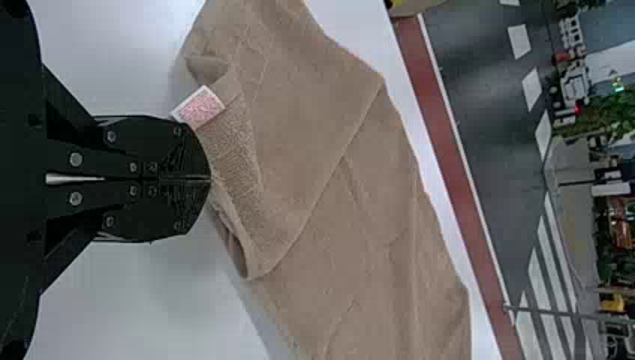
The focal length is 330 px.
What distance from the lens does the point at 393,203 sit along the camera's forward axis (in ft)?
1.359

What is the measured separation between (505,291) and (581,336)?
3896mm

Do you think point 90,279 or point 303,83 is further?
point 303,83

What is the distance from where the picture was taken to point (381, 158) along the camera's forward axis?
420mm

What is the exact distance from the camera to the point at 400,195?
0.422m

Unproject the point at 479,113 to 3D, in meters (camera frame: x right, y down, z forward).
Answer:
(1.767, -0.712, 3.514)

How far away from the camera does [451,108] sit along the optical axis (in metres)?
2.923

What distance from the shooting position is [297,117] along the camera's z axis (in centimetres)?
32.7

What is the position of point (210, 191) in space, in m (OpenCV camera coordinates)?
(-0.082, 0.010, 0.247)

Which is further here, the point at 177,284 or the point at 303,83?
the point at 303,83

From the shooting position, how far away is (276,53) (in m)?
0.323

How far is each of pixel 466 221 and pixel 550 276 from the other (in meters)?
2.992

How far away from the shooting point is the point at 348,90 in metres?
0.376

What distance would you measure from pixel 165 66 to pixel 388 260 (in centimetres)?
31.4

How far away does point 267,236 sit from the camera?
0.268 metres

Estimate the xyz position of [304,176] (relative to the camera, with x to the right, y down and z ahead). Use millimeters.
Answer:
(-12, -2, 310)

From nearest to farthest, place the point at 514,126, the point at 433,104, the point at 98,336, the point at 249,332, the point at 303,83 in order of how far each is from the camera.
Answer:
the point at 98,336 → the point at 249,332 → the point at 303,83 → the point at 433,104 → the point at 514,126

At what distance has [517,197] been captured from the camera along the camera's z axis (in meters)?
4.094

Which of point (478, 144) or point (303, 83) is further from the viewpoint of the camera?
point (478, 144)

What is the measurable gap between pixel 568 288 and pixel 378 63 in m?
6.684

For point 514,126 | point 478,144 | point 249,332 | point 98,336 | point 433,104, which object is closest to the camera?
point 98,336

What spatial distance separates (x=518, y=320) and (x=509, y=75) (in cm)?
348.1

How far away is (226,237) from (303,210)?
0.240ft
